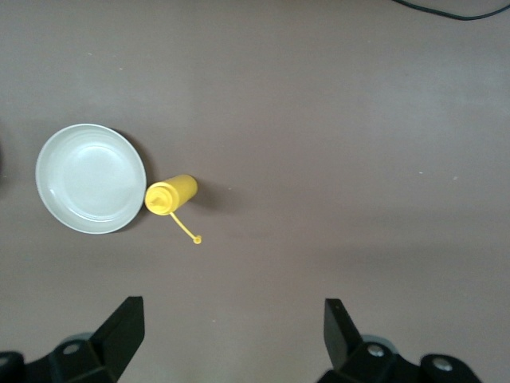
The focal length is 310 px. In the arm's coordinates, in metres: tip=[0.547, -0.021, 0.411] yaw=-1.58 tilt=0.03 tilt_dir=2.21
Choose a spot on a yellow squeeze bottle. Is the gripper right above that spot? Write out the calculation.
Yellow squeeze bottle: at (165, 195)
Where the gripper would land: (254, 195)
Error right in the image ≈ -0.118 m
Error up in the image ≈ 0.022 m
Image right, in the arm's axes = (cos(yaw), sin(yaw)) = (cos(-1.58), sin(-1.58)) = (-0.009, -1.000)
Image up, in the arm's axes = (-sin(yaw), cos(yaw)) = (1.000, -0.009)
Move = error right × image right + error up × image up = -0.118 × (-0.009, -1.000) + 0.022 × (1.000, -0.009) = (0.023, 0.118) m
New position = tip + move = (0.547, -0.021) + (0.023, 0.118) = (0.570, 0.097) m
Distance to move = √(0.023² + 0.118²) = 0.120 m
Lined up (within 0.02 m)? 0.120 ≥ 0.02, so no
